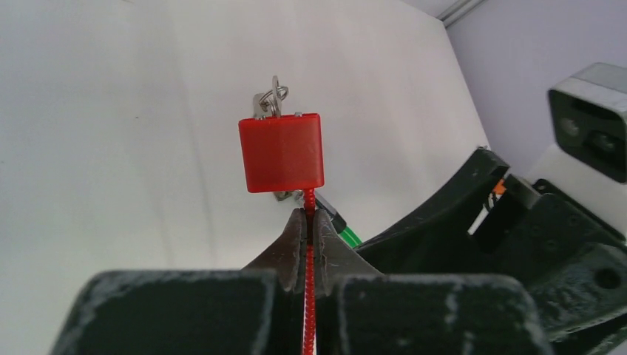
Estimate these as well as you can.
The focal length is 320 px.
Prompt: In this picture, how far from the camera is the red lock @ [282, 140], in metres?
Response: roughly 0.129m

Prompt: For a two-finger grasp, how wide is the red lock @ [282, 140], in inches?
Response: roughly 1.3in

